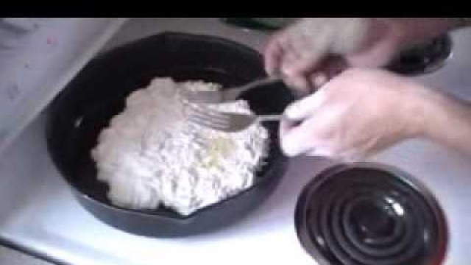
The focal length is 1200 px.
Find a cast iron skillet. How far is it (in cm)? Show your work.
Location: (110, 99)
Endpoints: (48, 147), (289, 94)
Size in pixels = √((289 - 48)² + (147 - 94)²) = 247 px
Actual size ≈ 28.2 cm
Distance from the camera = focal length · actual size / size in pixels = 1200 · 28.2 / 247 = 137.0 cm
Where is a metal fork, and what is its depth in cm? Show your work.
Location: (227, 92)
Endpoints: (188, 100), (282, 79)
Size in pixels = √((282 - 188)² + (100 - 79)²) = 96 px
Actual size ≈ 10.8 cm
Distance from the camera = focal length · actual size / size in pixels = 1200 · 10.8 / 96 = 135.0 cm
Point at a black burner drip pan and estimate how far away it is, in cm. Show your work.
Location: (423, 57)
Endpoints: (390, 70), (452, 46)
Size in pixels = √((452 - 390)² + (70 - 46)²) = 66 px
Actual size ≈ 8.0 cm
Distance from the camera = focal length · actual size / size in pixels = 1200 · 8.0 / 66 = 145.5 cm
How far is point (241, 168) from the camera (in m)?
1.292
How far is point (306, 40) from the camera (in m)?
1.308
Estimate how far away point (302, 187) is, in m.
1.336
